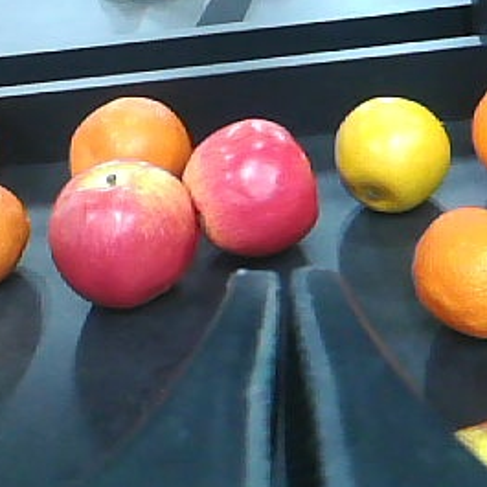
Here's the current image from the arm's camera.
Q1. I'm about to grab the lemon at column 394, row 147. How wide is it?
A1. 8.0 cm.

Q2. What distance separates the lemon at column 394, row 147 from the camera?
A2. 63.1 cm.

